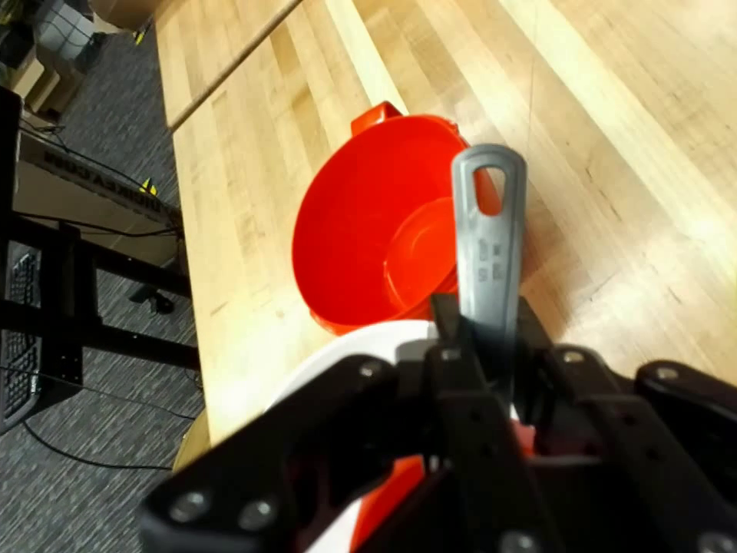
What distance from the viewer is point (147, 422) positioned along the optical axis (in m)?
1.866

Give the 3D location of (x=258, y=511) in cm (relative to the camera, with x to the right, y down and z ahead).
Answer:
(-1.7, 3.5, 8.5)

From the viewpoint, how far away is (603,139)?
349mm

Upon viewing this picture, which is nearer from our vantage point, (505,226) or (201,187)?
(505,226)

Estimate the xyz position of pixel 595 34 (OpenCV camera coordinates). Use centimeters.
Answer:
(15.4, -16.5, 37.9)

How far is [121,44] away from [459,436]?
11.692 ft

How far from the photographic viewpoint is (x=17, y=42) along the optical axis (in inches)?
143.21

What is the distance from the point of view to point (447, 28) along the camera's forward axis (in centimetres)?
46.4

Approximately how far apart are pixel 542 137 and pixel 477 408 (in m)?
0.317

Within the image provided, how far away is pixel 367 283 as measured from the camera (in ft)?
1.302

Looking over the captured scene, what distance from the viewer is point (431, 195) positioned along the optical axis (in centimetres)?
40.4

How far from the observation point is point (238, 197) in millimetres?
569

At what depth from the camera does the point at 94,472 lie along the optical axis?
1.936m

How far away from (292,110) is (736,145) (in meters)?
0.389

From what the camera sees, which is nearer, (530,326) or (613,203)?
(530,326)

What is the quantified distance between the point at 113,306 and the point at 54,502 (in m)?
0.735

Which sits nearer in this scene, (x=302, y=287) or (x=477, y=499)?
(x=477, y=499)

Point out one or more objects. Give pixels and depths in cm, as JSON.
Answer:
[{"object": "grey scoop handle", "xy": [489, 277], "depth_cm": 14.5}]
